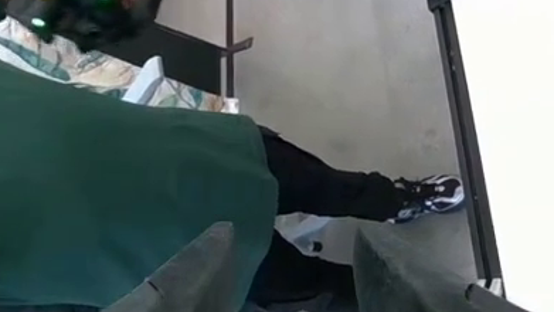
Could you work out the distance between the point at column 238, row 26 and the green shirt at column 4, row 151 in cm? A rough figure will do.
roughly 230 cm

what's the real distance the point at column 483, row 280 to the point at column 292, row 51
I need it in cm. A rough figure will do.
roughly 193 cm

The green shirt at column 4, row 151 or the point at column 422, row 146, which one's closer?
the green shirt at column 4, row 151

Taking 20 cm as the threshold, is the point at column 132, row 224 beyond it from the camera?
yes

Estimate the distance between the camera and the point at column 483, row 280. I need it in cm. A rough figure will do.
roughly 39 cm

The point at column 376, row 109 or the point at column 200, row 67, farther from camera?
the point at column 200, row 67

